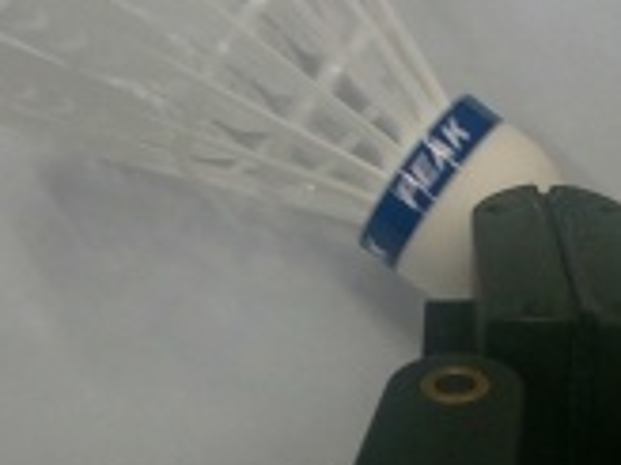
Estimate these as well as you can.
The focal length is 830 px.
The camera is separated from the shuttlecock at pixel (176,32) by 115 millimeters.
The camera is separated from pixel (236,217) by 137 millimeters.
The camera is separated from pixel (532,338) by 76 millimeters.
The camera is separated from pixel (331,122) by 110 millimeters.
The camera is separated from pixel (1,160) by 151 millimeters.
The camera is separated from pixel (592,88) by 135 millimeters.
